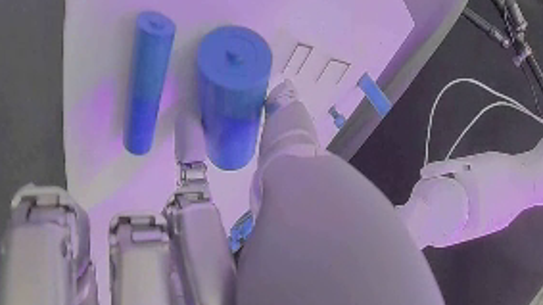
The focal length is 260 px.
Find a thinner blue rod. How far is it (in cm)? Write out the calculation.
Position in the image: (148, 77)
Edge pixels: (137, 155), (157, 14)
Apparent span = √((157 - 137)² + (155 - 14)²) = 142 px
Physical span ≈ 4.9 cm
Depth = focal length · physical span / apparent span = 260 · 4.9 / 142 = 9.0 cm
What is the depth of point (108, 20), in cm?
7.3
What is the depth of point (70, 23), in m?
0.065
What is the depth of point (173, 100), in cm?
12.2
